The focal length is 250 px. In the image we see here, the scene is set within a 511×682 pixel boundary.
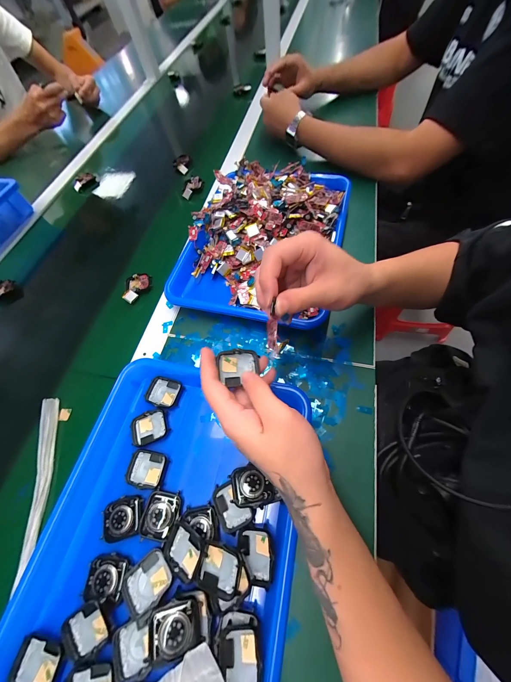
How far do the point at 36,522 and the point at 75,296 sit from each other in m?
1.16

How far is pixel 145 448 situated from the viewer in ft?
0.97

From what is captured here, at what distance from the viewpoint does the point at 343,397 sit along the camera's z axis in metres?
0.31

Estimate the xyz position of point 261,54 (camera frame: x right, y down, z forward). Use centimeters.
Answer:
(1.9, -95.3, 82.4)

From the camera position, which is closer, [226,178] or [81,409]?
[81,409]

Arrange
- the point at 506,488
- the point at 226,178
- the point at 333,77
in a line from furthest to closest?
the point at 333,77 → the point at 226,178 → the point at 506,488

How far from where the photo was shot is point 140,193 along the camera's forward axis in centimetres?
109.9

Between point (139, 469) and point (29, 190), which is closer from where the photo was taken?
point (139, 469)

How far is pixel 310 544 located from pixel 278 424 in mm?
84

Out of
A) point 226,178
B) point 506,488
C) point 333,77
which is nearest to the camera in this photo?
point 506,488

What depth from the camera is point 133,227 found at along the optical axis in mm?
1137

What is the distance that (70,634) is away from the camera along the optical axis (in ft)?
0.75

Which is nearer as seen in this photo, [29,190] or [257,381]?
[257,381]

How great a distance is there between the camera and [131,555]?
25.5cm

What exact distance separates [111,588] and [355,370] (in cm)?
34.8

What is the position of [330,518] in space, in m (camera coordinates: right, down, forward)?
(0.054, 0.126, 0.176)

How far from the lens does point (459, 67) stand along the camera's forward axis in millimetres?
462

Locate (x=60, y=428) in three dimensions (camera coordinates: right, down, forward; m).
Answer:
(-0.264, 0.118, 0.334)

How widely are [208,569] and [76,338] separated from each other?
130.5 cm

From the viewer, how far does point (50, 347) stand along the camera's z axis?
3.580 feet

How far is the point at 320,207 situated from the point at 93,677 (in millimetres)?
600

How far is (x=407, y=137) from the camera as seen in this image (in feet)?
1.37

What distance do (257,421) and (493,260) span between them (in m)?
0.31
